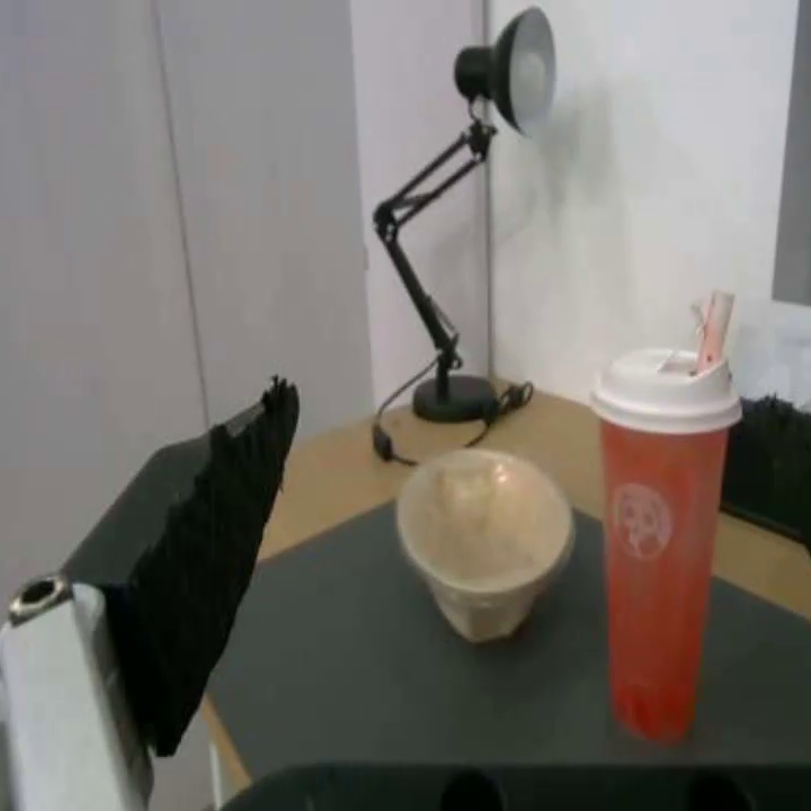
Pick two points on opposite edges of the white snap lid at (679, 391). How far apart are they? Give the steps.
True size: about 8.2 cm
Opposite edges: (594, 387), (737, 394)
Size in pixels = sqrt((737 - 594)^2 + (394 - 387)^2) = 143 px
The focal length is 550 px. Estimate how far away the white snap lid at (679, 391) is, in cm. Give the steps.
Depth = focal length * true size / size in pixels = 550 * 8.2 / 143 = 31.5 cm
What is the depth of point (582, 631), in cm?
44.4
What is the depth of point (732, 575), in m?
0.524
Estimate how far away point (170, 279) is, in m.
1.052
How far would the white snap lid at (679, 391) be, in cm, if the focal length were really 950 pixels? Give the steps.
Depth = focal length * true size / size in pixels = 950 * 8.2 / 143 = 54.5 cm
